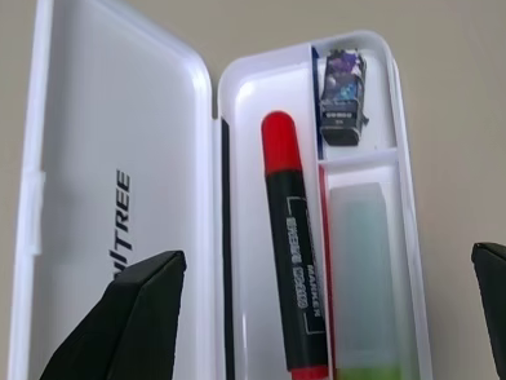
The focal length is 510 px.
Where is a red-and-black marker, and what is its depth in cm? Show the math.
Pixel: (301, 308)
Edge pixels: (274, 249), (312, 245)
Apparent span = √((312 - 274)² + (249 - 245)²) = 38 px
True span ≈ 1.6 cm
Distance from the camera = focal length · true span / apparent span = 510 · 1.6 / 38 = 21.5 cm
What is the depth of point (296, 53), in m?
0.246
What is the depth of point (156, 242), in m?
0.212
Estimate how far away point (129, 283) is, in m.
0.099
